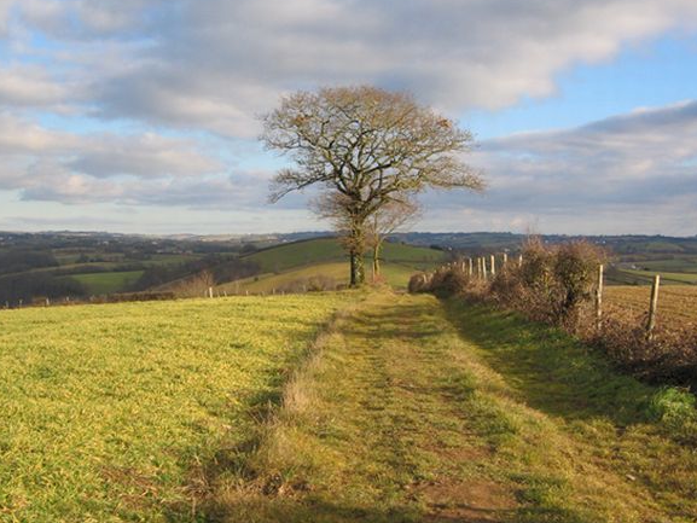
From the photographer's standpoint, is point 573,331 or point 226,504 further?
point 573,331

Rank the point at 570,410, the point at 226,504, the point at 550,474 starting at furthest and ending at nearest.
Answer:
1. the point at 570,410
2. the point at 550,474
3. the point at 226,504

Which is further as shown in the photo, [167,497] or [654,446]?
[654,446]

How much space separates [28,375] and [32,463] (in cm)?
550

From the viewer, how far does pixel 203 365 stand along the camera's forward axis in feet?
41.0

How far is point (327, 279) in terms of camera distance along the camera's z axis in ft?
165

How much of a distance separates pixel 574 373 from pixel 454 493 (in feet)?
23.0

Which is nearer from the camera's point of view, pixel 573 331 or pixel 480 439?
pixel 480 439

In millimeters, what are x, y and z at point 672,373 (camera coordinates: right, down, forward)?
(5832, 2024, 10461)

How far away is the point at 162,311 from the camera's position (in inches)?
1070

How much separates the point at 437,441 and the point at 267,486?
2739 millimetres

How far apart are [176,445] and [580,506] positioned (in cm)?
492

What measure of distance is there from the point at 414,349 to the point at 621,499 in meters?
9.21

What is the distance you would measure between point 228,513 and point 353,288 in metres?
34.1

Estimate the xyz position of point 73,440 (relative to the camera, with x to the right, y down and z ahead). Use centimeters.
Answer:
(-349, 227, 740)

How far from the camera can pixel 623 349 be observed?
40.7 feet

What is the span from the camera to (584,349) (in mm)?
14101

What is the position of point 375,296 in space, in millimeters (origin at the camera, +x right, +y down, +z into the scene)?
(1532, 2019, 33620)

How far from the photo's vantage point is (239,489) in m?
6.12

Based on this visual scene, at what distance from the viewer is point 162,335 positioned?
1692cm

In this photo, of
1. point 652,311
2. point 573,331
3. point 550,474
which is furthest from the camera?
point 573,331

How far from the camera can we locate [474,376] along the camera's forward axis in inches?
467

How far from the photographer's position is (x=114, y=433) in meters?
7.84
